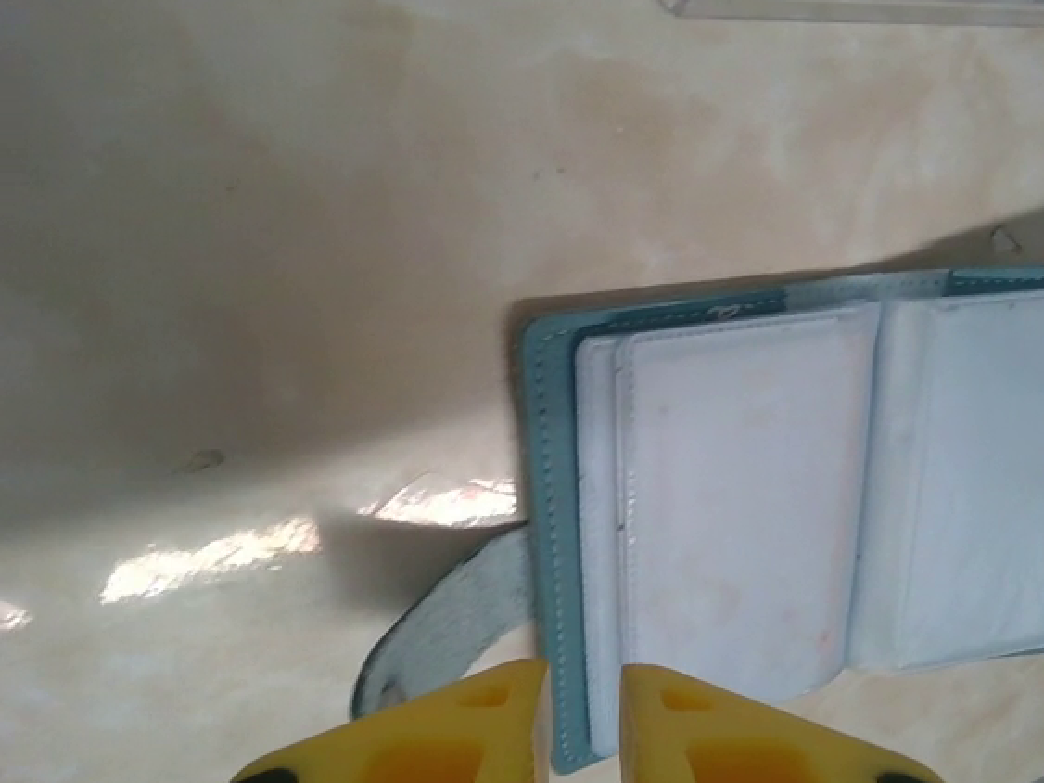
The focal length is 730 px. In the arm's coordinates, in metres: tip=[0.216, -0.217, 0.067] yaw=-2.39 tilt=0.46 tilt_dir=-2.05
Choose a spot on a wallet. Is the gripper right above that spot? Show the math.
Wallet: pixel (853, 509)
Where the gripper would land: (466, 532)
Error right in the image ≈ 0.089 m
Error up in the image ≈ -0.006 m, ignoring height (the point only appears above the landing spot because of the viewpoint)
Image right, in the arm's axes = (cos(yaw), sin(yaw)) = (cos(-2.39), sin(-2.39)) = (-0.731, -0.683)
Image up, in the arm's axes = (-sin(yaw), cos(yaw)) = (0.683, -0.731)
Move = error right · image right + error up · image up = 0.089 · (-0.731, -0.683) + (-0.006) · (0.683, -0.731) = (-0.069, -0.056) m
New position = tip + move = (0.216, -0.217) + (-0.069, -0.056) = (0.147, -0.273) m
Length of the move = √((-0.069)² + (-0.056)²) = 0.089 m
Lined up (within 0.02 m)? 0.089 ≥ 0.02, so no
